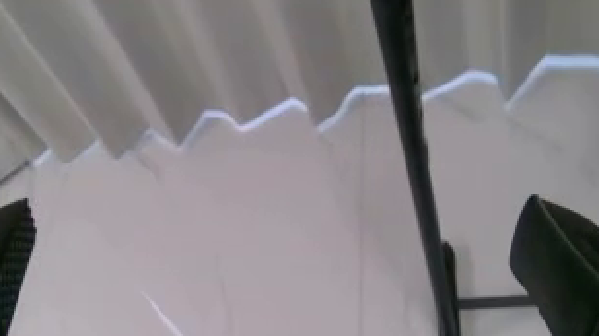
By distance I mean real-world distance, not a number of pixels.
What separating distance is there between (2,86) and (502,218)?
1.19 metres

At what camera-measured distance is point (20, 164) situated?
172.3 cm

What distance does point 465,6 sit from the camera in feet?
4.52

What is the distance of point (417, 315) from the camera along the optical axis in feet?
3.89

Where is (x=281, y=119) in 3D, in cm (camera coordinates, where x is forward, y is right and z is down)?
(159.0, -4.9, -11.6)

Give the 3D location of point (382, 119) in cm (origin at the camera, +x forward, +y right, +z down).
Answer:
(151.2, 18.6, -10.7)

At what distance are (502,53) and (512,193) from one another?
0.31m

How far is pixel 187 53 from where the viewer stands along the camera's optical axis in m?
1.49

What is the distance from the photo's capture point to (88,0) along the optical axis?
132.7 centimetres

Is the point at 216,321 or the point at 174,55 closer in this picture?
the point at 216,321

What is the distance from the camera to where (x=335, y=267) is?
1.29 metres

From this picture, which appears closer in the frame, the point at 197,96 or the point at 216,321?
the point at 216,321

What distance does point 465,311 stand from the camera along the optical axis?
1166mm

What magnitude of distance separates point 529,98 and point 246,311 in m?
0.77

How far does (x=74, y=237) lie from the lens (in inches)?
59.89

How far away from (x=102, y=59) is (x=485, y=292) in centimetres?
98.6

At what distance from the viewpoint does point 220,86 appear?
154.2cm

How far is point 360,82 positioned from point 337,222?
0.38m

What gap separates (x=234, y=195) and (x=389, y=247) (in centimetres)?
39.5

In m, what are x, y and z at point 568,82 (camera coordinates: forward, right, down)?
(1.456, 0.570, -0.177)
